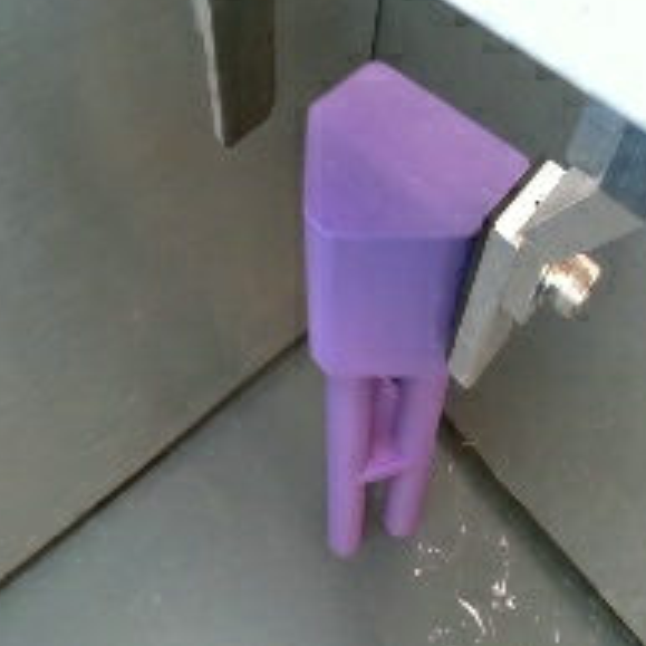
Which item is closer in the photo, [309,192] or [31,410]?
[309,192]

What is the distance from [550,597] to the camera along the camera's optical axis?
22.4 cm

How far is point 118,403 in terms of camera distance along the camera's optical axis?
0.240m

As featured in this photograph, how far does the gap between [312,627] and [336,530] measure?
32 millimetres

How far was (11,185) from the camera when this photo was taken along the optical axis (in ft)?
0.714

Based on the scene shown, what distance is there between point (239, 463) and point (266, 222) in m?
0.093

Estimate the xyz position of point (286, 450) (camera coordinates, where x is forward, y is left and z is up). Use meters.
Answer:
(0.259, 0.018, -0.047)

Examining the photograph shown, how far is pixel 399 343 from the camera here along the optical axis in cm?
13.8

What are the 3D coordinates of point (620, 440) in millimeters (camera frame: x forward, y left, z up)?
(213, -120, -36)

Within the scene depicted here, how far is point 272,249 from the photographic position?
10.76 inches

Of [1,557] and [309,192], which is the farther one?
[1,557]

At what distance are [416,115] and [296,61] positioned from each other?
0.518 ft

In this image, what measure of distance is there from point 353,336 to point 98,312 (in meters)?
0.147

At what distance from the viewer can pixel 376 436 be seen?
0.196 meters

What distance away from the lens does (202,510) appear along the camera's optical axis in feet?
0.801

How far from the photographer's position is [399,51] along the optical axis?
291 mm

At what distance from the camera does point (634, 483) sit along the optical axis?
0.209 m

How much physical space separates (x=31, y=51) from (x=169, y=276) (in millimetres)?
92

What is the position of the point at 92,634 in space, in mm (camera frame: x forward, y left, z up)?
(217, 98, -99)

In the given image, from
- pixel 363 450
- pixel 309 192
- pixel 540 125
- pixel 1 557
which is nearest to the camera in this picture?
pixel 309 192

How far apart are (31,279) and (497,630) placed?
8.92 inches

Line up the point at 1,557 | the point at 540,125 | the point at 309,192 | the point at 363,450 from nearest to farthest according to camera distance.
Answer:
the point at 309,192 < the point at 363,450 < the point at 1,557 < the point at 540,125

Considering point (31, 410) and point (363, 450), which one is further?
point (31, 410)
